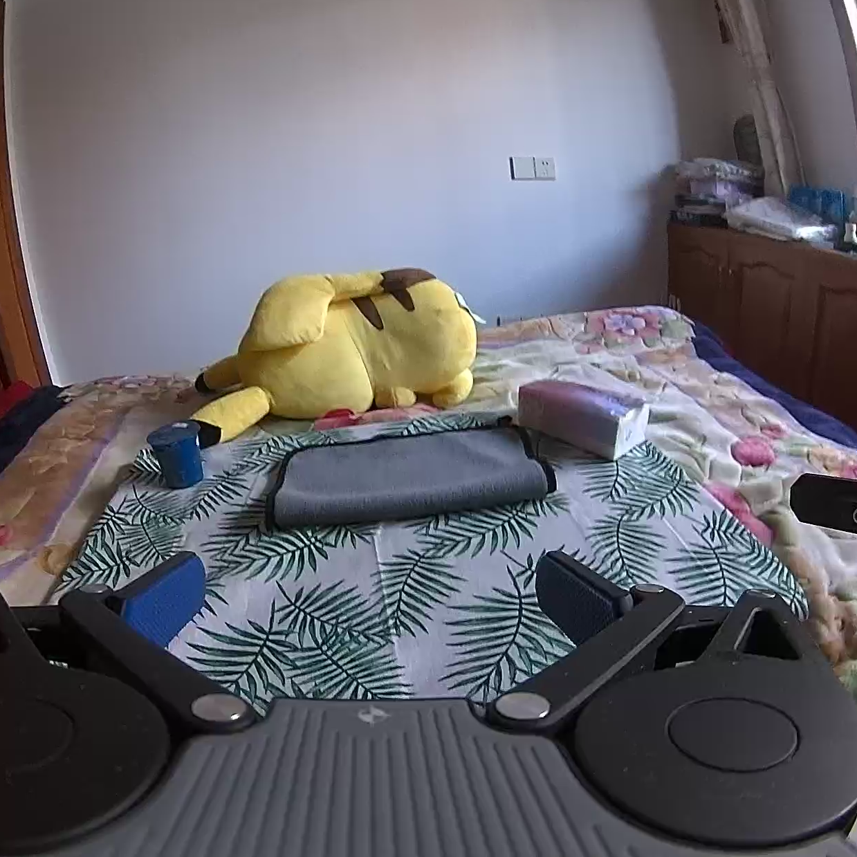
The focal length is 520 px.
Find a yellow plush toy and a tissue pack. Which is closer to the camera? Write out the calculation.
Yellow plush toy: pixel (363, 353), depth ≈ 80.7 cm
Tissue pack: pixel (584, 415), depth ≈ 58.9 cm
Comparison: 58.9 < 80.7
Closer: tissue pack
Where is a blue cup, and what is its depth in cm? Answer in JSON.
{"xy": [176, 453], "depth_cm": 58.9}
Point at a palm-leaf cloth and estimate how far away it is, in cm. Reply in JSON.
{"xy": [370, 602], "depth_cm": 40.6}
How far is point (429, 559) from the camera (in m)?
0.450
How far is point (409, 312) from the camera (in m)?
0.802
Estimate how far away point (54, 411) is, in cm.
84.8
